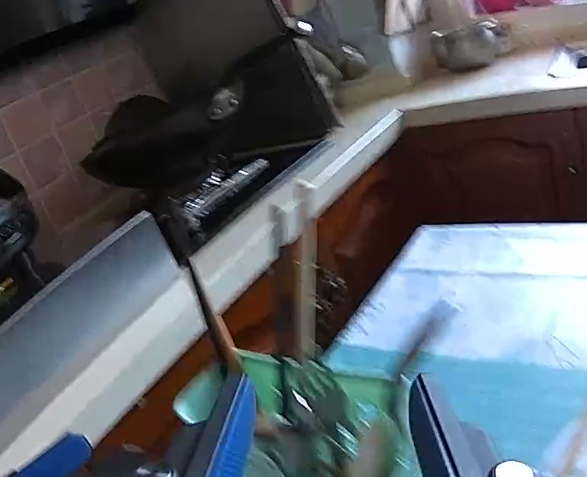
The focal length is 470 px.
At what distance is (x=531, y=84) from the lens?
793mm

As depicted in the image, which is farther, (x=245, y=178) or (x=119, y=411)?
(x=245, y=178)

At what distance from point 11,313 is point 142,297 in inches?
7.00

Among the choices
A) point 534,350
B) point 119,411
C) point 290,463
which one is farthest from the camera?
point 119,411

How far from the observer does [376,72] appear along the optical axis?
110.6 cm

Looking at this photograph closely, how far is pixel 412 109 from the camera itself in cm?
90.7

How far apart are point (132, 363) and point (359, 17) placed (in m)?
0.950

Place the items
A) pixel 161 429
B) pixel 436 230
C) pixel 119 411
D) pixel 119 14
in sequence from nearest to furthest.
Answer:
pixel 119 411 → pixel 161 429 → pixel 436 230 → pixel 119 14

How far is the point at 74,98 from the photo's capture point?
965 mm

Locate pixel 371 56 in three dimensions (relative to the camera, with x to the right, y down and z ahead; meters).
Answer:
(0.187, -0.452, 1.090)

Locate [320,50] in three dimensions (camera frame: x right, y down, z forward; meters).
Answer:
(0.062, -0.478, 1.126)

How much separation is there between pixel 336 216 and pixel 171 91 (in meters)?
0.620

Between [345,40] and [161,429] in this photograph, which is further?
[345,40]

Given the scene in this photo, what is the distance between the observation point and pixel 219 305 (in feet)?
1.798

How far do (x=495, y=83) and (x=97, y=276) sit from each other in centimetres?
83.5

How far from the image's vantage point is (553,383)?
334mm

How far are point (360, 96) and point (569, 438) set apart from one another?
0.996 m

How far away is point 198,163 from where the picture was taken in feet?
2.675

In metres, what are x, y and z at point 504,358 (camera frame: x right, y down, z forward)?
(0.190, 0.108, 0.384)

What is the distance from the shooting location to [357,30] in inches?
42.12

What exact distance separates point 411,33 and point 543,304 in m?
0.895

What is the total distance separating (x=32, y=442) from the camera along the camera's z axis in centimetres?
36.8

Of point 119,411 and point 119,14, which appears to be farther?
point 119,14
